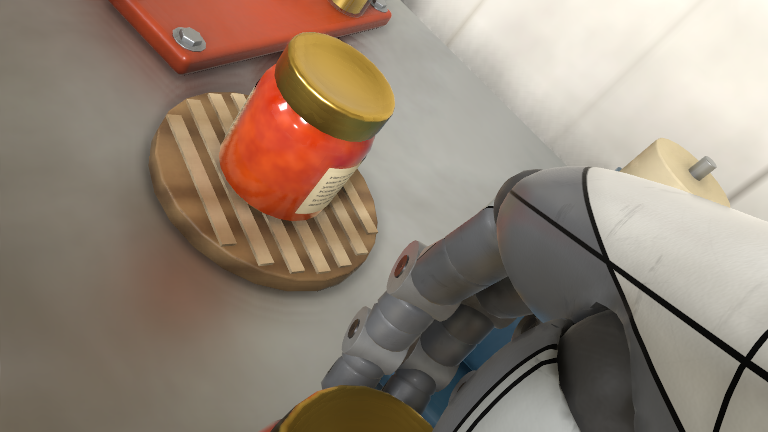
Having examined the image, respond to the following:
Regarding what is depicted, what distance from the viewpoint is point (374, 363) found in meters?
0.194

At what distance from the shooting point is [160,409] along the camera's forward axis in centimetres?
26.5

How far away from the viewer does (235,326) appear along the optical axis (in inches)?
12.19

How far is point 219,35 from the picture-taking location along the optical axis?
42.0 centimetres

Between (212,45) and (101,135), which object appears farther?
(212,45)

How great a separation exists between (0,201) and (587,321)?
0.272m

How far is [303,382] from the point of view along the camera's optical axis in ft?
1.022

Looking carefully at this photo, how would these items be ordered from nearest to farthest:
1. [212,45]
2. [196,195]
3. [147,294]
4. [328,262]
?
[147,294] → [196,195] → [328,262] → [212,45]

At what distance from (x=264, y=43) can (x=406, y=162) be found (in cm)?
12.9

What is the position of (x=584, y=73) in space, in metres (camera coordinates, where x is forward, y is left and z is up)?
(0.638, -0.193, 0.137)

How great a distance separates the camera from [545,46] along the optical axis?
2.122 feet

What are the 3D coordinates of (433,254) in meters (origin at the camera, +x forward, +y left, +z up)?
(0.167, -0.012, -0.010)

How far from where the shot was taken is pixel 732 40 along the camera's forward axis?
0.569m

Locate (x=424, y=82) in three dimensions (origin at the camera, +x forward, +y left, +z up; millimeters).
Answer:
(580, -35, 117)

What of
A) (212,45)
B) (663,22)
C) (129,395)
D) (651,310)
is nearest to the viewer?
(651,310)

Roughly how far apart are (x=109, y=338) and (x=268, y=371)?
0.233ft

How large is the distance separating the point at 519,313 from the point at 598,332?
3.83 inches

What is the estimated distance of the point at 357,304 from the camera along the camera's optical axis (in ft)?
1.193

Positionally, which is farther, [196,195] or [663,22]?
[663,22]

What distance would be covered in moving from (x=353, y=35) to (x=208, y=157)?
0.819ft

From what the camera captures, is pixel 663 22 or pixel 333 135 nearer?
pixel 333 135

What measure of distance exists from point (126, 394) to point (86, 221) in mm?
85

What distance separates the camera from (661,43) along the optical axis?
0.596 m
